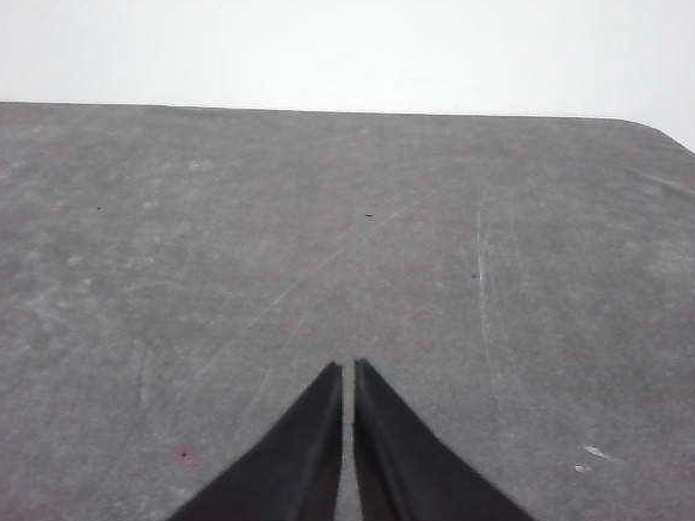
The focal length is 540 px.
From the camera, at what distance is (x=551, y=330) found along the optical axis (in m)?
0.339

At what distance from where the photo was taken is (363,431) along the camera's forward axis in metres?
0.100

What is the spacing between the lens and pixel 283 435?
90 millimetres

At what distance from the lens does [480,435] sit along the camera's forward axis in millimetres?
268

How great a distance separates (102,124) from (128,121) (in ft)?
0.098

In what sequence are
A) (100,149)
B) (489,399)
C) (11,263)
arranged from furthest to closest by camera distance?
(100,149) → (11,263) → (489,399)

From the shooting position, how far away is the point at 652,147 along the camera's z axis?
634 mm

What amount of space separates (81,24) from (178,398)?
553mm

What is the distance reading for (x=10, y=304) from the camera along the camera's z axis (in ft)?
1.117

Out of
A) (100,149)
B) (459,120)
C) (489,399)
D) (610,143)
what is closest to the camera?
(489,399)

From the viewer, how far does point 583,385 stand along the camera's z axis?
299 mm

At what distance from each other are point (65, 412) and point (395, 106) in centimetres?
54.7

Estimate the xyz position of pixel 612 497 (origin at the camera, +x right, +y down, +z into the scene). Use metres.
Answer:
(0.117, 0.105, 0.242)

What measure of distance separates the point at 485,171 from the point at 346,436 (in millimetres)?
370

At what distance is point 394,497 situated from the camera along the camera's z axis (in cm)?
7.4

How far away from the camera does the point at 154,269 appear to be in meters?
0.380

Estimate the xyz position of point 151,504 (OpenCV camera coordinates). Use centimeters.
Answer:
(-8.3, 10.3, 23.0)

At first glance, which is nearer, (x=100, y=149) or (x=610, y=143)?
(x=100, y=149)

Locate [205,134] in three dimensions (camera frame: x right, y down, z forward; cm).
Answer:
(-16.2, -14.5, 61.8)

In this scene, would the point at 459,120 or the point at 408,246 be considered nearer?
the point at 408,246

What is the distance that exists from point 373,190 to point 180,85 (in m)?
0.331

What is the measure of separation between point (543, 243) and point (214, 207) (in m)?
0.276
